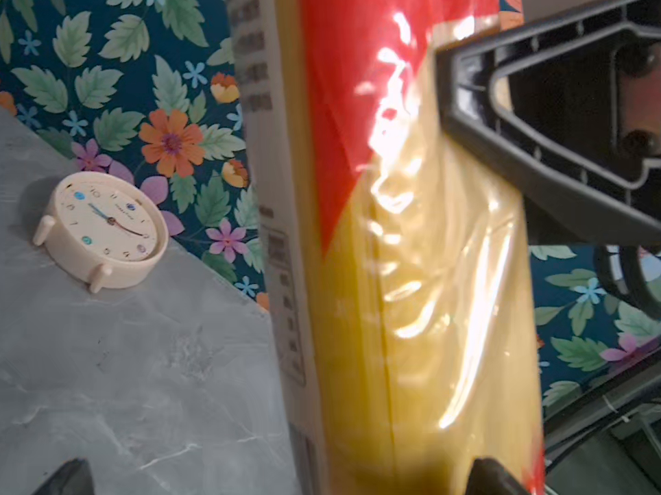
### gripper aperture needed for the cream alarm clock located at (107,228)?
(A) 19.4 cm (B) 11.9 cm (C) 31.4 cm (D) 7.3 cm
B

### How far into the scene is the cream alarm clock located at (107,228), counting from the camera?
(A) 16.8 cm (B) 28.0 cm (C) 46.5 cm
C

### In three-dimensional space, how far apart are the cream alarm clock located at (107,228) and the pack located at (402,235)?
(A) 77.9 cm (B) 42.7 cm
B

